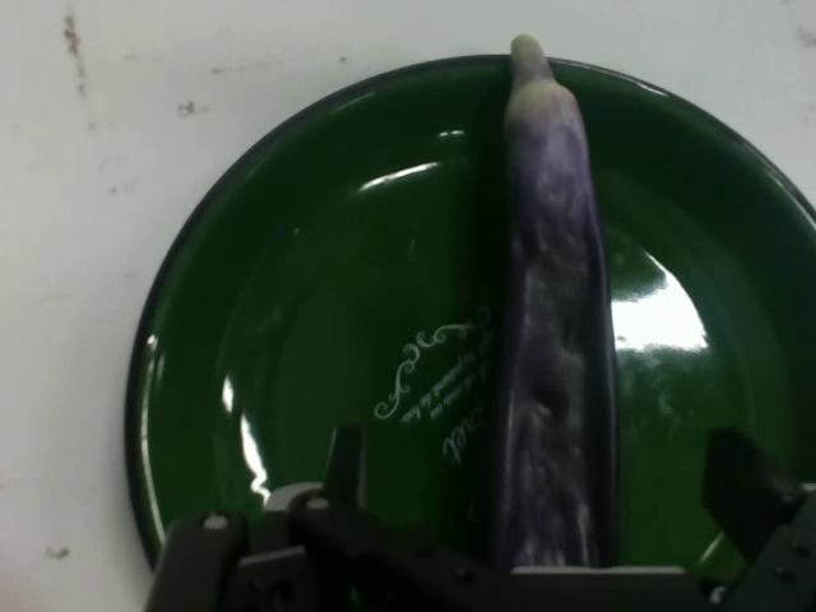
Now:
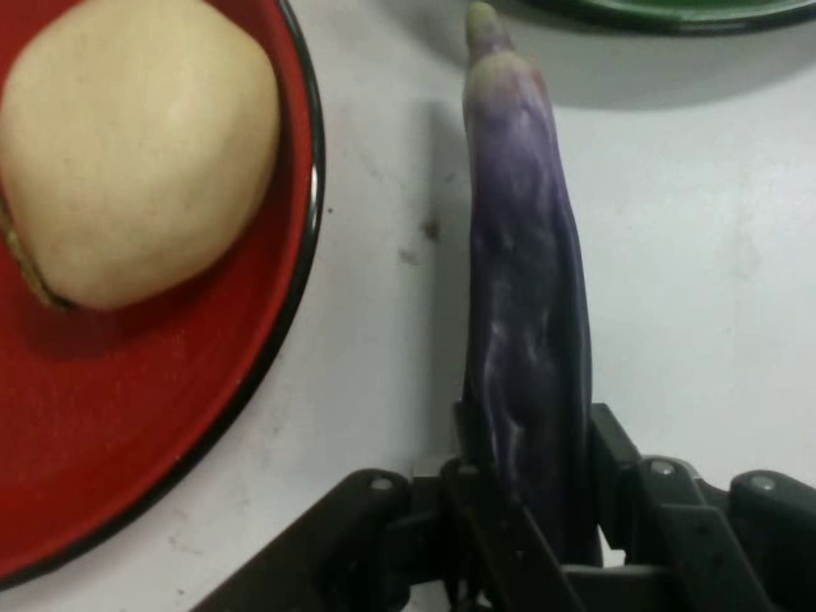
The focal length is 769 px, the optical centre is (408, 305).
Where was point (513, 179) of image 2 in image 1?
moved
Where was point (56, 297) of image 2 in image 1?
out of view
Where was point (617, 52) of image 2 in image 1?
out of view
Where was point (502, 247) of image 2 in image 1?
moved
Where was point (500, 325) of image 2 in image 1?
moved
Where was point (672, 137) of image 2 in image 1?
out of view
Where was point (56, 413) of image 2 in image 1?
out of view
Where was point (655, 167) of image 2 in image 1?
out of view
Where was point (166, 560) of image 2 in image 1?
out of view
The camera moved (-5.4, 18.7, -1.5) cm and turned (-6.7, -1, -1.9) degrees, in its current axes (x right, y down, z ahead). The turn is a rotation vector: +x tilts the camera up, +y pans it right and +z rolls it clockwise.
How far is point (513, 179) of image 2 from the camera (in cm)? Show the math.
In image 1: it moved, so can't triangulate
Depth ≈ 18.2 cm
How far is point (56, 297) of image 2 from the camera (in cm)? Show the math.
In image 1: out of view, so can't triangulate
Depth ≈ 21.1 cm
